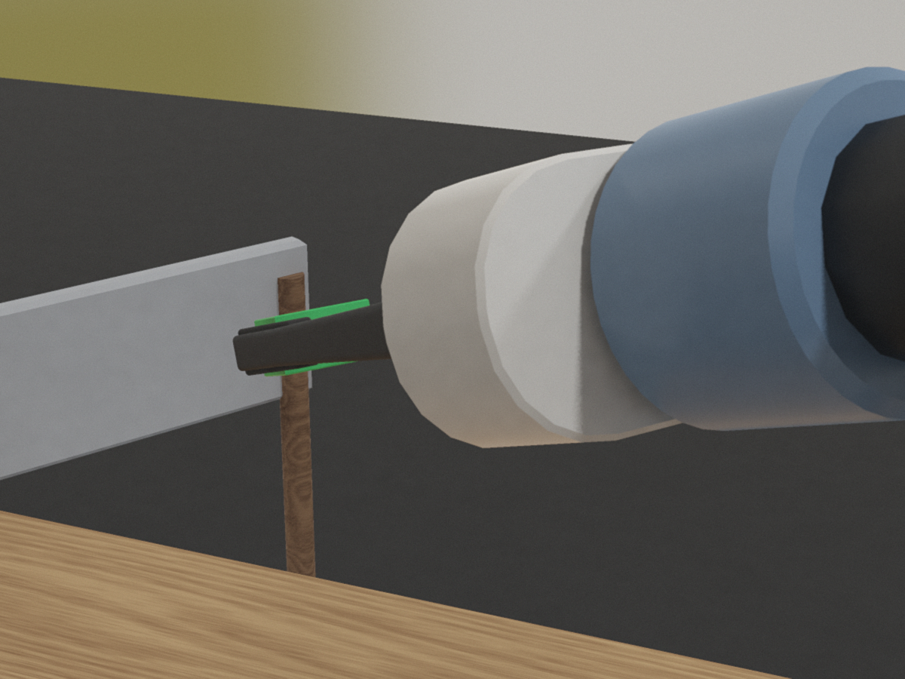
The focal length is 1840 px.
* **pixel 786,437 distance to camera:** 11 ft
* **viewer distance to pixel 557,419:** 1 ft
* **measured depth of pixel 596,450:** 11 ft
